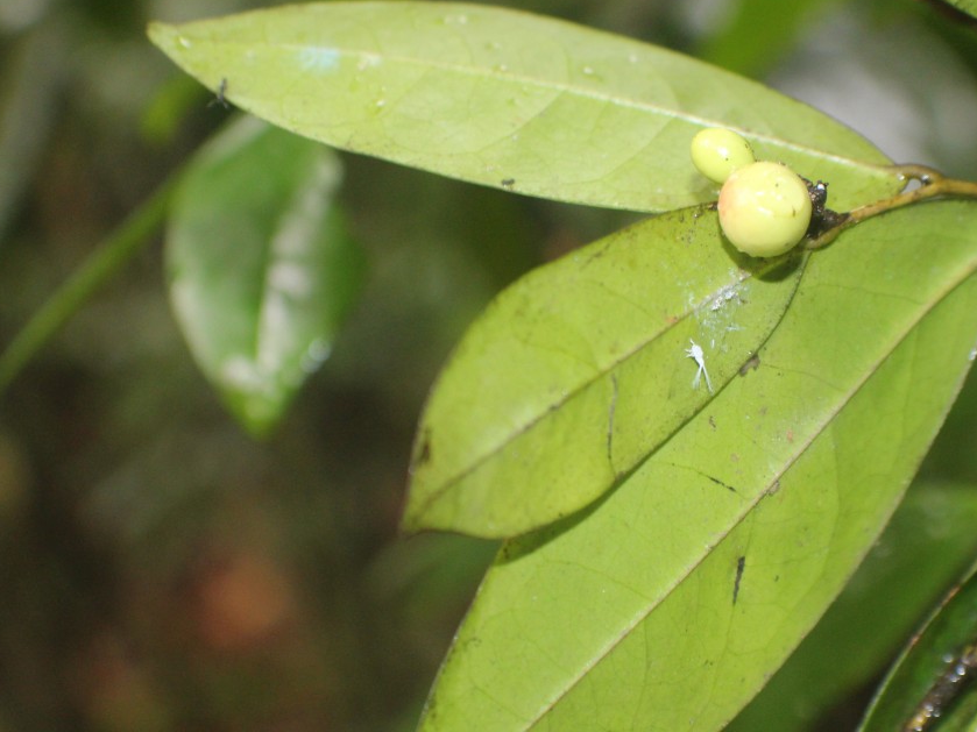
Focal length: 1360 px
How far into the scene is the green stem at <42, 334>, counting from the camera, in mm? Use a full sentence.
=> Looking through the camera, the green stem at <42, 334> is about 201 millimetres away.
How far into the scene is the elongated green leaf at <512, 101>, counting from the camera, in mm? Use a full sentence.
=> Looking through the camera, the elongated green leaf at <512, 101> is about 140 millimetres away.
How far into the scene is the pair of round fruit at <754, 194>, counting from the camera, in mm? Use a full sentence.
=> Looking through the camera, the pair of round fruit at <754, 194> is about 125 millimetres away.
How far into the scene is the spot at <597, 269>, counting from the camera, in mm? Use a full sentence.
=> Looking through the camera, the spot at <597, 269> is about 133 millimetres away.
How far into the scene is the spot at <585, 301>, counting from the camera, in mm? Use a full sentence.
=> Looking through the camera, the spot at <585, 301> is about 133 millimetres away.
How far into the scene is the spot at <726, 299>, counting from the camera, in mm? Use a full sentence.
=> Looking through the camera, the spot at <726, 299> is about 131 millimetres away.
